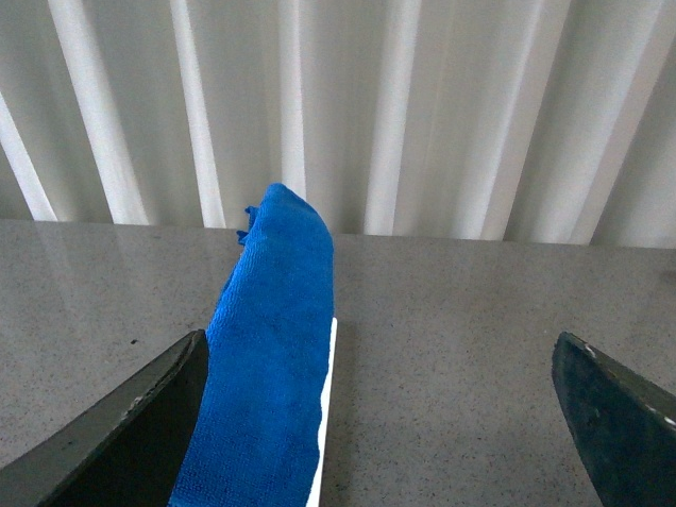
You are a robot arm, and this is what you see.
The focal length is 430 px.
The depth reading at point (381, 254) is 0.68 m.
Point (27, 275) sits 0.60 m from the camera.
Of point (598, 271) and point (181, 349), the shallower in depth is point (181, 349).
